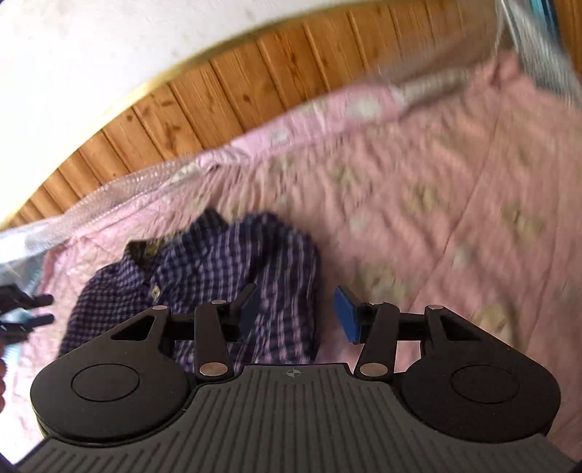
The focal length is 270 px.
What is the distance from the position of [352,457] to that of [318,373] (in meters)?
0.03

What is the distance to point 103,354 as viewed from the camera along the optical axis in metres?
0.06

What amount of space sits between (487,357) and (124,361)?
0.10 metres

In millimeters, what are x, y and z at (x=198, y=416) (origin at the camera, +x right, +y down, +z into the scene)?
(-20, 34, 46)

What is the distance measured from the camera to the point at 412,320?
0.291 ft

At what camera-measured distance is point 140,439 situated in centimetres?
3.7

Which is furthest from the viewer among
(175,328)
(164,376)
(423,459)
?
(175,328)

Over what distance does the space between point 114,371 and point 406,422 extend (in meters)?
0.07

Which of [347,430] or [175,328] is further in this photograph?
[175,328]

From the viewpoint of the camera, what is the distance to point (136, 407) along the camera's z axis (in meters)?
0.04

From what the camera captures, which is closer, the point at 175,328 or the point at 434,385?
the point at 434,385

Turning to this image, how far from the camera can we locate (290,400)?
0.05 meters

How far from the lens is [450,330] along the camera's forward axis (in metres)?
0.08

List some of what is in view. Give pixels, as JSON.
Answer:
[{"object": "shirt", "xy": [204, 262]}, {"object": "quilt", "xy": [436, 218]}, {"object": "clear plastic sheet", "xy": [108, 196]}]

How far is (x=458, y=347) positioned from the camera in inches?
2.50

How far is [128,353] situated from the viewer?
6.1 centimetres

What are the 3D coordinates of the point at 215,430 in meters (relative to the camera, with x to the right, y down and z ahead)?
(-0.016, 0.035, 0.042)

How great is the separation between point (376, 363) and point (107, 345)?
0.250 ft
